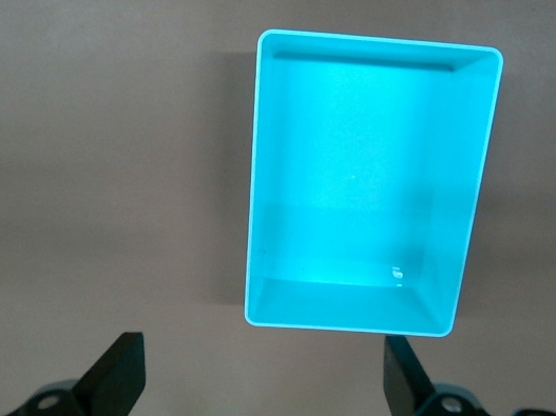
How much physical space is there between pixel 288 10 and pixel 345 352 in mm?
453

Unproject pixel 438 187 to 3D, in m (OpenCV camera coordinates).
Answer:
(0.197, -0.025, 0.493)

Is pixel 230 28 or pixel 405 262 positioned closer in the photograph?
pixel 230 28

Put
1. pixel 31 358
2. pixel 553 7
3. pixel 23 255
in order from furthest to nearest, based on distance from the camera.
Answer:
pixel 31 358
pixel 23 255
pixel 553 7

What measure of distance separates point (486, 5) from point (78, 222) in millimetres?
568

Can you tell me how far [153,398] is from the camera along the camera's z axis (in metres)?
0.610

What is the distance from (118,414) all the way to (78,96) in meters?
0.460

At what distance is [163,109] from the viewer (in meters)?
0.498

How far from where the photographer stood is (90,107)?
502 millimetres

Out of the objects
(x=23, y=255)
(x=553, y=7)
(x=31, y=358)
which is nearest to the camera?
(x=553, y=7)

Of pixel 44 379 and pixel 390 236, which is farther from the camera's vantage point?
pixel 44 379

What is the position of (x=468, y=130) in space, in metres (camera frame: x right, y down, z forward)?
(0.204, -0.084, 0.424)

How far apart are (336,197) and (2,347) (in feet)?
1.692

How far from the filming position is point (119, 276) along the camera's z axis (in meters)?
0.560

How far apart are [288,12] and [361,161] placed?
197mm

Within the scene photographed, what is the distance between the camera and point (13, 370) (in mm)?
607

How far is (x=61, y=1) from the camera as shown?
47.1 centimetres

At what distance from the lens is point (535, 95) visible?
0.472 metres

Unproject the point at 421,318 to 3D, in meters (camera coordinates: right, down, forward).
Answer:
(0.170, 0.131, 0.480)

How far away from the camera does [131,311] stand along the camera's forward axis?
0.573 meters

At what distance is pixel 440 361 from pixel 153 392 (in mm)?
415

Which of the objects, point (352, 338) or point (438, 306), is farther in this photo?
point (352, 338)

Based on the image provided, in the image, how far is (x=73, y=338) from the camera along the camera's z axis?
588 millimetres
